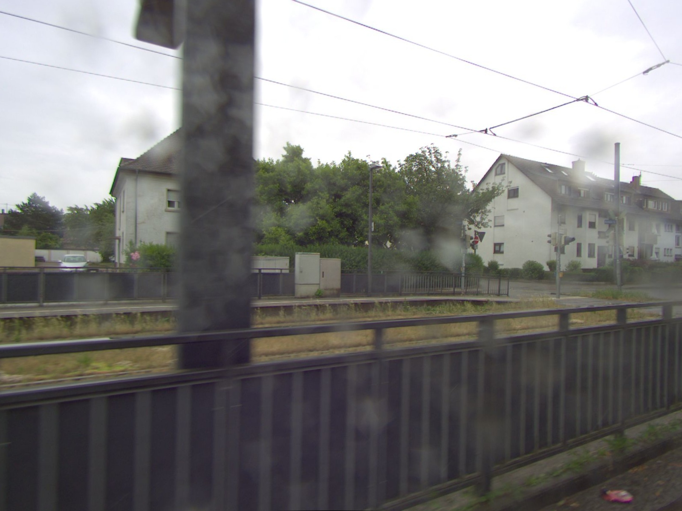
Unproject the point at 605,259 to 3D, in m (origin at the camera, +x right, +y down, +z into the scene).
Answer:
(23.31, 0.40, 37.62)

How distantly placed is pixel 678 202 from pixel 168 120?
6864 cm

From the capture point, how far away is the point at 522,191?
42.2m

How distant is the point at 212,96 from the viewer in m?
1.57

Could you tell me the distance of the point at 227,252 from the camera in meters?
1.58

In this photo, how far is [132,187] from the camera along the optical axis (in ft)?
90.3

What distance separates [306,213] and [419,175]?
893 cm

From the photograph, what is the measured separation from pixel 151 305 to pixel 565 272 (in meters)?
35.0

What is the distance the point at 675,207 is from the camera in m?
53.6

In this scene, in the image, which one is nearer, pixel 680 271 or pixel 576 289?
pixel 576 289

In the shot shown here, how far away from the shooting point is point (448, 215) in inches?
1027

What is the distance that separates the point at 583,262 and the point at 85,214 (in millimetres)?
64989

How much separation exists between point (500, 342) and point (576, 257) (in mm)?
33802

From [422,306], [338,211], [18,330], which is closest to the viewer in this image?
[18,330]

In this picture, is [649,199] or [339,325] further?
[649,199]

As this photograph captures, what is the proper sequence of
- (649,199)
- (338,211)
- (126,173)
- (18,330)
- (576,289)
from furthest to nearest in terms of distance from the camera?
(649,199) → (126,173) → (338,211) → (576,289) → (18,330)

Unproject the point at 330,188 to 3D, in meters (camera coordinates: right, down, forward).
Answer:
(-0.61, -3.74, 24.46)

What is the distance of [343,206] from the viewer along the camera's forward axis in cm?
2341

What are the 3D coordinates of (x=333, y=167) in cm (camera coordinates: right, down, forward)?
(-43, -511, 2537)

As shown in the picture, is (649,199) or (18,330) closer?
(18,330)

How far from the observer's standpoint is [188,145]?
5.00 ft

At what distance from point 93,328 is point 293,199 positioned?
57.2ft

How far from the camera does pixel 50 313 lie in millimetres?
8249
